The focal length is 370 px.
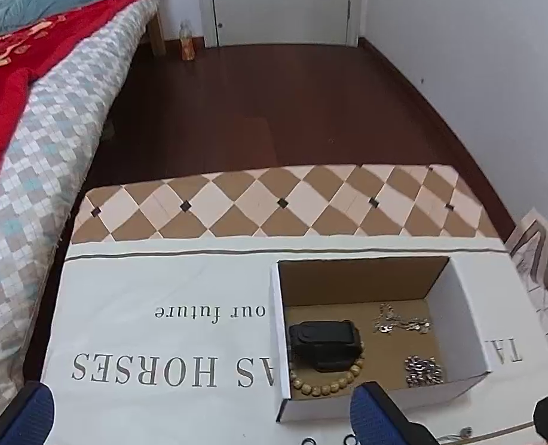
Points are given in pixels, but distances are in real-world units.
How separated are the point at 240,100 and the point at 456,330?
55.87 inches

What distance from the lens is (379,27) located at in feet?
5.942

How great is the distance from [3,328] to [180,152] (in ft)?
3.318

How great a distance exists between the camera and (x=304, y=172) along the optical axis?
50.1cm

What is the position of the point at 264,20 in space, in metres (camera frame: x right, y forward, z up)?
(0.000, 1.945, 1.200)

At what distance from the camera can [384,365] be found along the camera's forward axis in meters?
0.319

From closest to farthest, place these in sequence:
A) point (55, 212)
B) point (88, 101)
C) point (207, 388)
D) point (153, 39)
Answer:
point (207, 388) < point (55, 212) < point (88, 101) < point (153, 39)

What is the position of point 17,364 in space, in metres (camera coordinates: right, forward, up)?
(-0.298, 0.330, -0.163)

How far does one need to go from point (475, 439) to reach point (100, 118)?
0.806 meters

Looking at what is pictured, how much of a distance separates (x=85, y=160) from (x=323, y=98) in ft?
4.035

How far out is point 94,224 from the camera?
0.424 m

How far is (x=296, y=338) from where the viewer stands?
282 millimetres

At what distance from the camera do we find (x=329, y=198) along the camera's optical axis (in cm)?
46.9

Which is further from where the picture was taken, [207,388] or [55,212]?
[55,212]

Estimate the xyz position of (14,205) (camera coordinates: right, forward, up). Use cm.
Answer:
(-36.4, 42.7, 3.7)

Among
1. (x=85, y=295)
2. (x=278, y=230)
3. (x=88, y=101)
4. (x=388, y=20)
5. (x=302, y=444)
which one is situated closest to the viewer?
(x=302, y=444)

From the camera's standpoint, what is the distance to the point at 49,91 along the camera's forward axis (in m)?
0.639

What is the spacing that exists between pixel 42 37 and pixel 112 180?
608 millimetres

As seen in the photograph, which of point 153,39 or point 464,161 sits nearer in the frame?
point 464,161

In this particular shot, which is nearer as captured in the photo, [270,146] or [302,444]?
[302,444]

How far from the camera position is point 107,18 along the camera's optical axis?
103.4 centimetres

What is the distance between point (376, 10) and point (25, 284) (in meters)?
2.128

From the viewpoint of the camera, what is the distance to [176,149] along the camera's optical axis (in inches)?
50.28
